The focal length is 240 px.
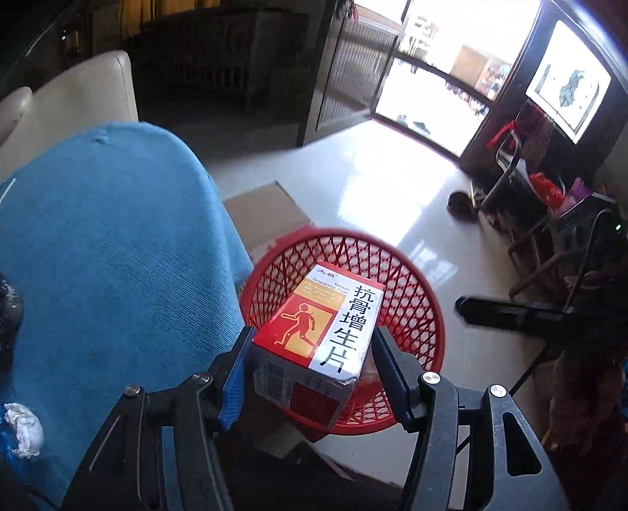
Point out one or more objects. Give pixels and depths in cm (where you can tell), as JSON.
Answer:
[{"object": "white paper wad", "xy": [24, 431]}, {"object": "blue cloth", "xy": [98, 256]}, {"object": "black bag", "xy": [8, 315]}, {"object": "red mesh basket", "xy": [412, 275]}, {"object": "cardboard box", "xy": [267, 220], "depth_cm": 42.4}]

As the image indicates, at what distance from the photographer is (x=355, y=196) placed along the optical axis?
116.5 centimetres

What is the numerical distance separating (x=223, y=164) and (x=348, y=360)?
4.294 feet

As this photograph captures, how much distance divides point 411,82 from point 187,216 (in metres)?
2.160

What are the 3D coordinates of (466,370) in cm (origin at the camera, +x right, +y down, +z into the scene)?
(58.0, 37.9, 72.3)

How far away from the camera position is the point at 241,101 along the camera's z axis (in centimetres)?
145.6

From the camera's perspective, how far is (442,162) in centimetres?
165.6

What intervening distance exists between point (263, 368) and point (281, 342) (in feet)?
0.053

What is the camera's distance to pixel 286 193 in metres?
0.467

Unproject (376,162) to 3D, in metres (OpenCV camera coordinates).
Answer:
(0.400, -0.690, 1.393)

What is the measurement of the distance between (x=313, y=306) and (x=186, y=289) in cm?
10.6

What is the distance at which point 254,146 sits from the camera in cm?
125.8

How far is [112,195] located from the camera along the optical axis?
192 mm

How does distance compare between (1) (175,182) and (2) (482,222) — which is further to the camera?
(2) (482,222)

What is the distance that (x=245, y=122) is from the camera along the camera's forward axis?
4.604ft

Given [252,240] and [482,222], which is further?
[482,222]

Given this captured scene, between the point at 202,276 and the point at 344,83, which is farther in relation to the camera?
the point at 344,83

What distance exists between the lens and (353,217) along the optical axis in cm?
108.1
